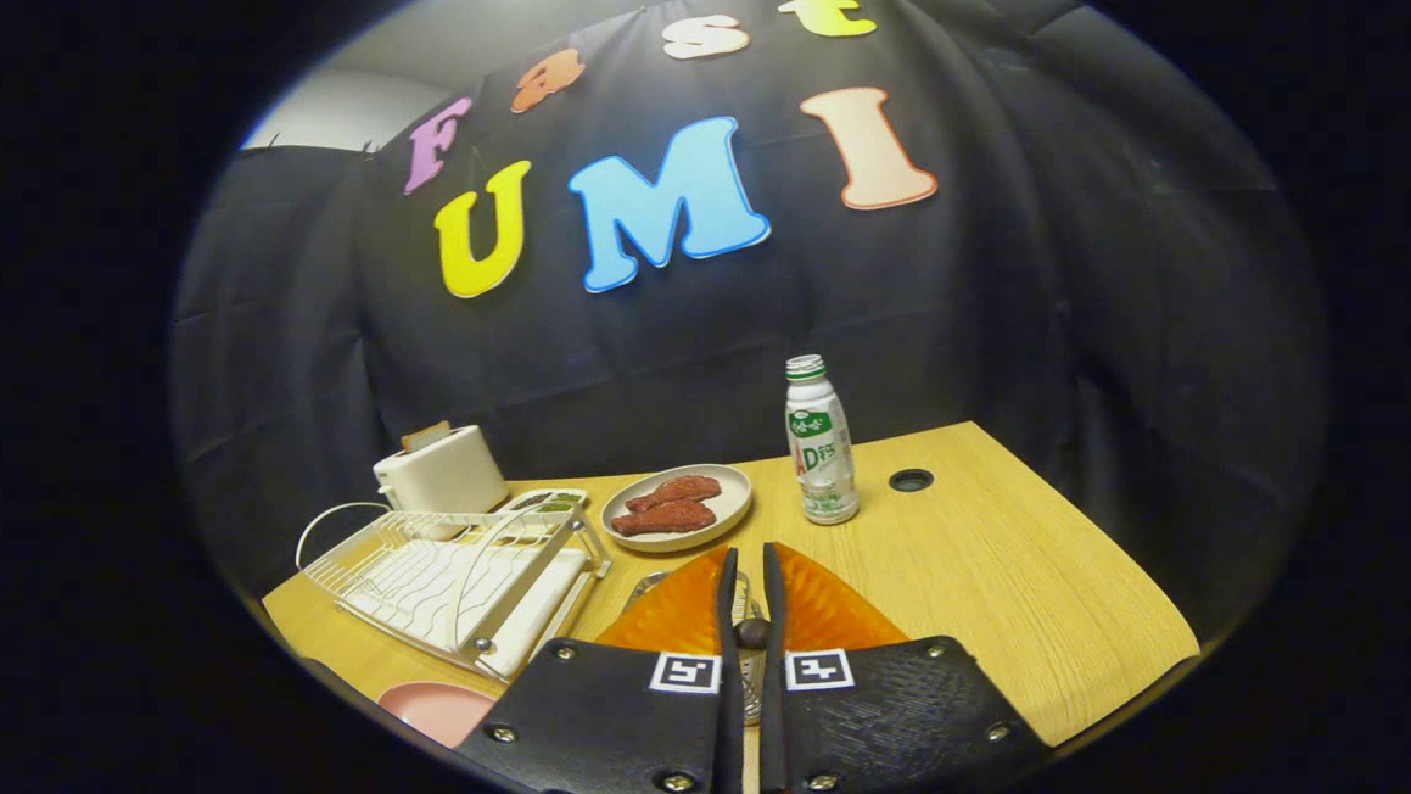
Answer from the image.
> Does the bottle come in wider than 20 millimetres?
yes
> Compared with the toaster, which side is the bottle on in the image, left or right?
right
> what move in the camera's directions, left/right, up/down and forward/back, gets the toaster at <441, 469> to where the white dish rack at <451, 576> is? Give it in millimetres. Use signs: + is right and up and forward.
116, -123, -142
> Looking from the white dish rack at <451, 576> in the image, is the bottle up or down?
up
